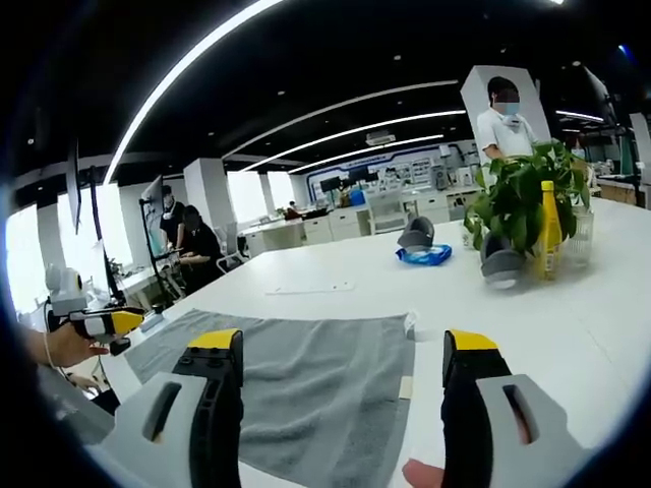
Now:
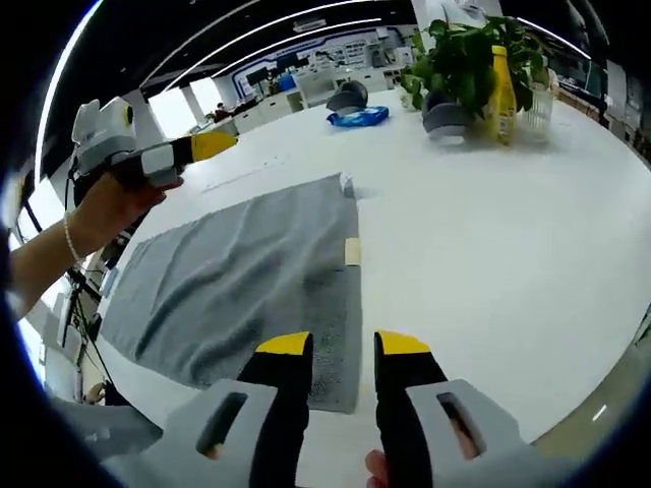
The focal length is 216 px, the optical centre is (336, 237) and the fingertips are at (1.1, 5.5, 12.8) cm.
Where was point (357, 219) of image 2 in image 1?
[414, 359]
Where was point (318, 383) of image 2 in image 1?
[353, 479]
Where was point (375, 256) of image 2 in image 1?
[425, 391]
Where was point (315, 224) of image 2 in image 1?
[376, 358]
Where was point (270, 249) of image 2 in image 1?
[331, 372]
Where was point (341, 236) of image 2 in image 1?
[397, 373]
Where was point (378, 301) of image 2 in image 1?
[420, 427]
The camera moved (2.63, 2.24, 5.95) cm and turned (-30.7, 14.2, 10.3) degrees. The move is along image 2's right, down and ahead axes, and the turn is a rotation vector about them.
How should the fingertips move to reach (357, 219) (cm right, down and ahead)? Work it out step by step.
Same point in image 1: (414, 359)
Lens distortion: too large to triangulate
Estimated depth ≈ 27.4 cm
Right of the camera = (x − centre x) × depth / focal length = (357 − 336) × 27.4 / 216 = 2.7 cm
Down from the camera = (y − centre y) × depth / focal length = (219 − 237) × 27.4 / 216 = -2.3 cm
From the fingertips = (right, down, depth) − fingertips = (2.7, -2.3, 27.4) − (1.1, 5.5, 12.8) = (1.6, -7.8, 14.6) cm
If I closed now, would that point be between the fingertips? no
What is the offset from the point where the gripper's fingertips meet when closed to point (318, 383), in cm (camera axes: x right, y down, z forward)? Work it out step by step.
Same point in image 1: (353, 479)
Lens distortion: too large to triangulate
Estimated depth ≈ 15.0 cm
Right of the camera ≈ -1.5 cm
Down from the camera ≈ 12.4 cm
From the fingertips = (right, down, depth) − fingertips = (-1.5, 12.4, 15.0) − (1.1, 5.5, 12.8) = (-2.6, 6.9, 2.2) cm
If I closed now, would that point be between the fingertips? no
